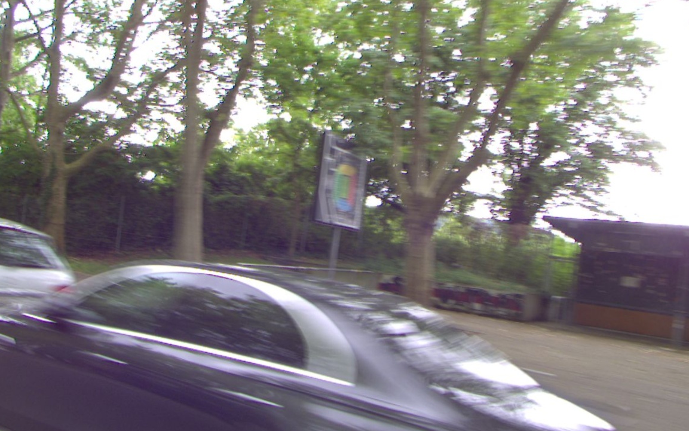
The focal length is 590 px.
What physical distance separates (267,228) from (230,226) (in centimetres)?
153

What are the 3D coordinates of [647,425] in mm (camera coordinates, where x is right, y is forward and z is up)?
(3573, 6893, -2382)

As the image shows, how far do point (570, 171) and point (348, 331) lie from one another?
23206mm

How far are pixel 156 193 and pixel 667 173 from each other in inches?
873

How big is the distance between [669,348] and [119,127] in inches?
836

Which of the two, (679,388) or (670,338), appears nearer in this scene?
(679,388)

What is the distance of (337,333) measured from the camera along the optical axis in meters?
2.64

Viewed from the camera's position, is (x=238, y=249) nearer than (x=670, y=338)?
No

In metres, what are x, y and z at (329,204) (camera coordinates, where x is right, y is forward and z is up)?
(-0.50, 18.94, 0.33)

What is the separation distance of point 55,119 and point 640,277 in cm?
2049

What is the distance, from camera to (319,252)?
81.2 ft

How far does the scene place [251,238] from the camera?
2539 cm

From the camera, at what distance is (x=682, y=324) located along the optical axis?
17.8 meters

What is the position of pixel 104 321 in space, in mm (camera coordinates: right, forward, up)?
(-1564, 3754, -662)

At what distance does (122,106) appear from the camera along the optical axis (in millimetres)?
24071

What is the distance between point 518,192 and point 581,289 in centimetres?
742

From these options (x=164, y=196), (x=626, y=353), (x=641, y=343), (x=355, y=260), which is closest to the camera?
(x=626, y=353)

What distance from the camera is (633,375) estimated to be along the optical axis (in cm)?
1038

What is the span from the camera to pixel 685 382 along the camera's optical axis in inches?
409

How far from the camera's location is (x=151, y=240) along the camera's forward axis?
79.3 feet

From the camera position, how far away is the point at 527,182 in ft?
88.4

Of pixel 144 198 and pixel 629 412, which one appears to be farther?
pixel 144 198

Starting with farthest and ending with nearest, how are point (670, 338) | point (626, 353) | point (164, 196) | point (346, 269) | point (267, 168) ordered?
point (267, 168)
point (164, 196)
point (346, 269)
point (670, 338)
point (626, 353)
